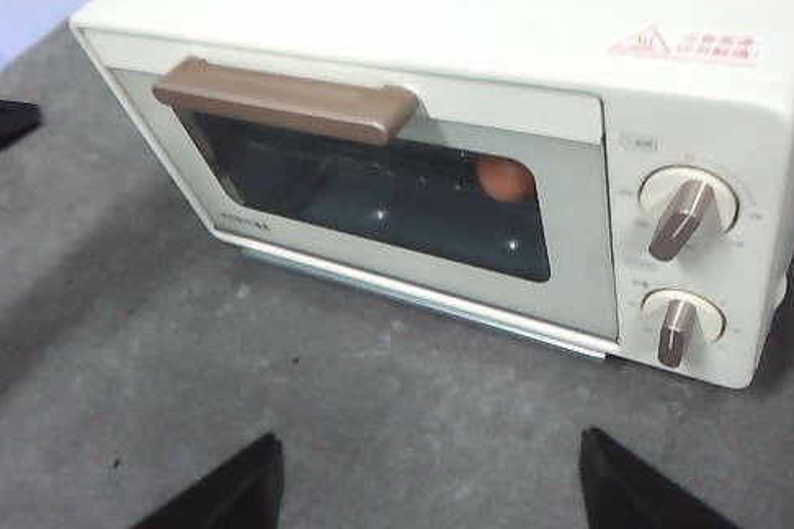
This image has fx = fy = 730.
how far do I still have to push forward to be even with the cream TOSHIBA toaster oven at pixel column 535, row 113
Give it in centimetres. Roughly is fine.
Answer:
18 cm ahead.
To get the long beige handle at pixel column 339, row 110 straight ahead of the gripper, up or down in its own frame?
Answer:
Move the gripper up.
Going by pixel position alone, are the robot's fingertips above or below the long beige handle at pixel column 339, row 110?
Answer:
In the camera image, the robot's fingertips are below the long beige handle at pixel column 339, row 110.
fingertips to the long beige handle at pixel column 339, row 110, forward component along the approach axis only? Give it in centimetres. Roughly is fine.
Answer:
Around 20 cm to go.
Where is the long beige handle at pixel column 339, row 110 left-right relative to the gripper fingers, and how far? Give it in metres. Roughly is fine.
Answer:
Estimate: 0.04 m to the left.
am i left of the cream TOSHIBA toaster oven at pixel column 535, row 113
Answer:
yes
